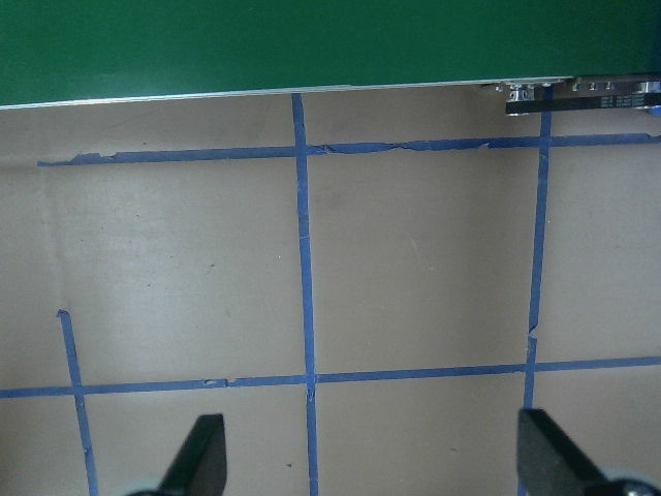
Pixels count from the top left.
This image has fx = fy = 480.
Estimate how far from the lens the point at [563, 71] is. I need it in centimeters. 38.5 centimeters
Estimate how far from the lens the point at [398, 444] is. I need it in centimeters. 54.0 centimeters
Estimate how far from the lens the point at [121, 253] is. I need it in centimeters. 47.8 centimeters
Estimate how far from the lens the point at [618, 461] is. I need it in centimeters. 55.6 centimeters
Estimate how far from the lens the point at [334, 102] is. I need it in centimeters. 45.5 centimeters
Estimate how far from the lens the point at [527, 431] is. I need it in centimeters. 13.7 centimeters
